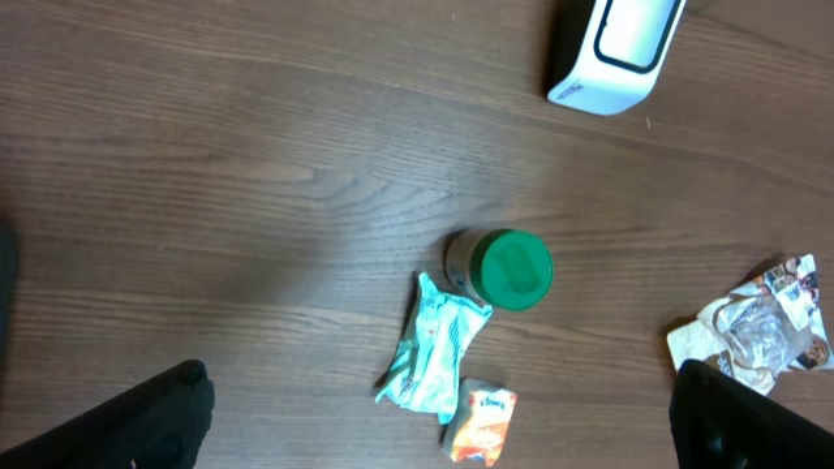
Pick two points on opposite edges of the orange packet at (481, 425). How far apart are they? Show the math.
True size ≈ 5.3 cm
Endpoints: (454, 417), (506, 433)
Apparent size = √((506 - 454)² + (433 - 417)²) = 54 px
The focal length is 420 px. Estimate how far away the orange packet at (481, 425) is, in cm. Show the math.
Depth = focal length × true size / apparent size = 420 × 5.3 / 54 = 41.2 cm
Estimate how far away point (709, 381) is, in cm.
8.1
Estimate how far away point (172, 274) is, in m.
0.347
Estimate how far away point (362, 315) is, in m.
0.392
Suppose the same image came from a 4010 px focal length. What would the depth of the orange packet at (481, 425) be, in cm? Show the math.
Depth = focal length × true size / apparent size = 4010 × 5.3 / 54 = 393.6 cm
